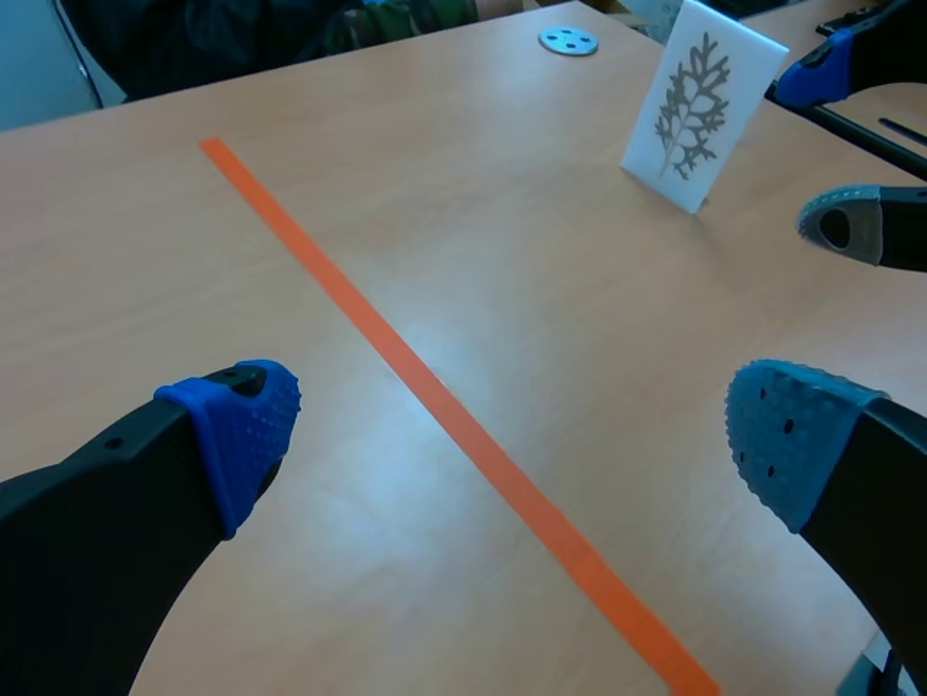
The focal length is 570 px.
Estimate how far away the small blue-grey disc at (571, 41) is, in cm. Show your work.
Real size ≈ 7.0 cm
Opposite edges: (539, 41), (597, 41)
Size in pixels = 597 - 539 = 58 px
Depth = focal length × real size / size in pixels = 570 × 7.0 / 58 = 68.8 cm
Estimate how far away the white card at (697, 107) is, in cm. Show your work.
Real size ≈ 8.5 cm
Opposite edges: (650, 82), (743, 132)
Size in pixels = √((743 - 650)² + (132 - 82)²) = 106 px
Depth = focal length × real size / size in pixels = 570 × 8.5 / 106 = 45.7 cm
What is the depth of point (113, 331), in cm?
35.8
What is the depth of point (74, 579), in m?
0.067
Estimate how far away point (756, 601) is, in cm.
29.8
